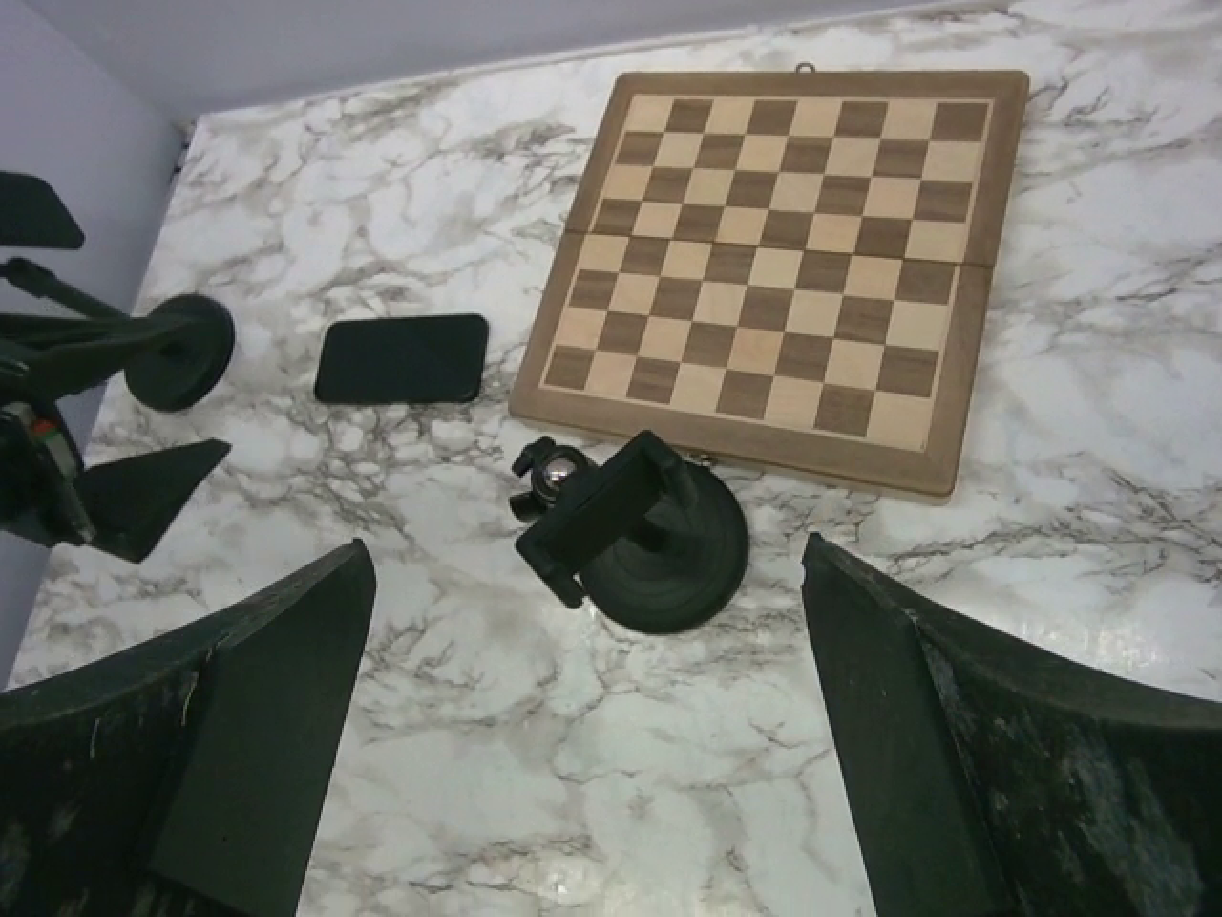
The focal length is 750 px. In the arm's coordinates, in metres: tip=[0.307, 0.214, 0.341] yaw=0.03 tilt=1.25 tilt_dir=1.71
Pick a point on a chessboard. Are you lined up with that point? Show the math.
Chessboard: pixel (770, 281)
Spot straight below the gripper: (782, 678)
Gap right in the picture ≈ 0.017 m
Gap up in the picture ≈ 0.245 m
Picture right, in the arm's axes = (cos(yaw), sin(yaw)) = (cos(0.03), sin(0.03)) = (1.000, 0.030)
Picture up, in the arm's axes = (-sin(yaw), cos(yaw)) = (-0.030, 1.000)
Move = gap right × picture right + gap up × picture up = 0.017 × (1.000, 0.030) + 0.245 × (-0.030, 1.000) = (0.010, 0.246) m
Target = tip + move = (0.307, 0.214) + (0.010, 0.246) = (0.317, 0.460) m
Length of the move = √(0.010² + 0.246²) = 0.246 m
Lined up (within 0.02 m)? 0.246 ≥ 0.02, so no
